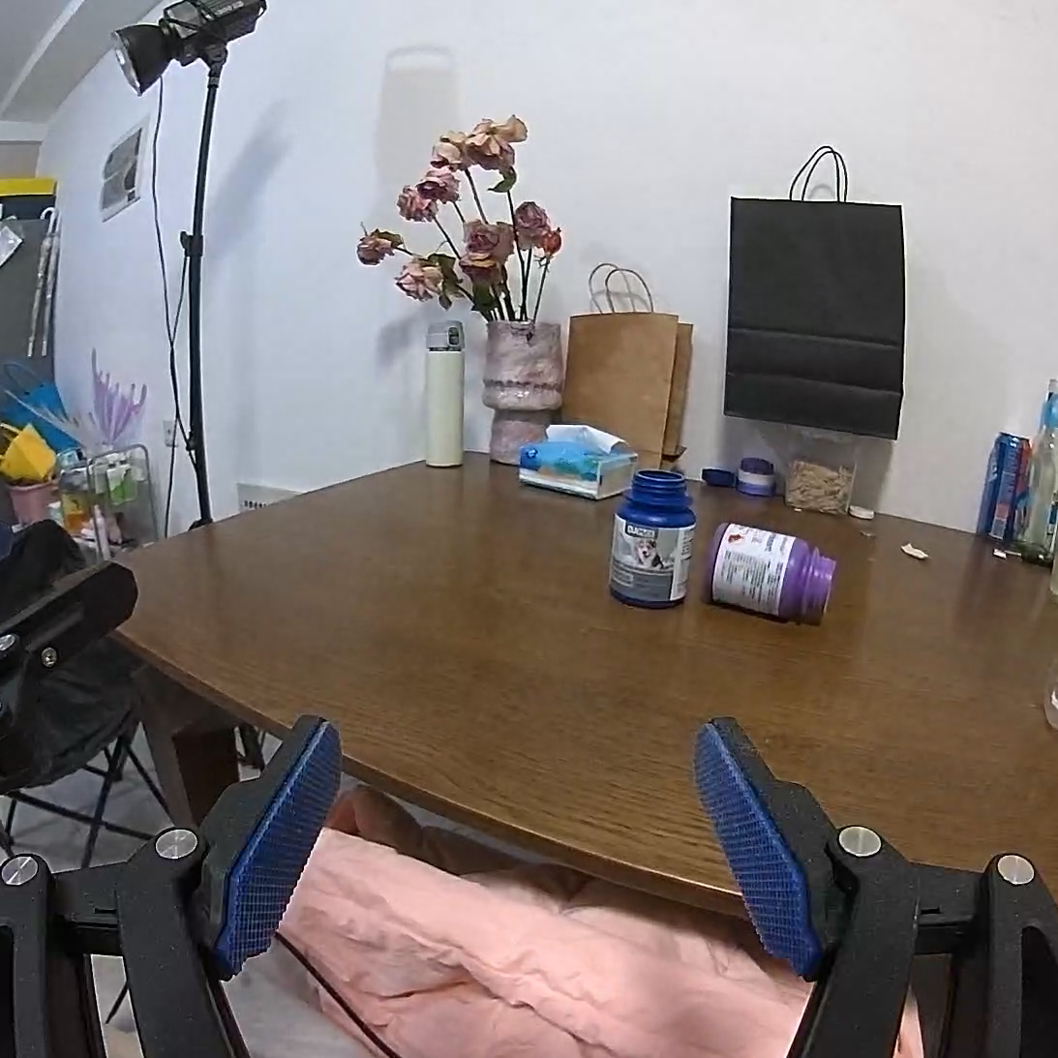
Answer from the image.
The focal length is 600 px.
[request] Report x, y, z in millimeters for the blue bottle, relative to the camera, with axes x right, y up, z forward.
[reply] [101, 25, 435]
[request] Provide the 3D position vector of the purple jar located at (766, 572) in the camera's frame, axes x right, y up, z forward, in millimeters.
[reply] [192, -8, 432]
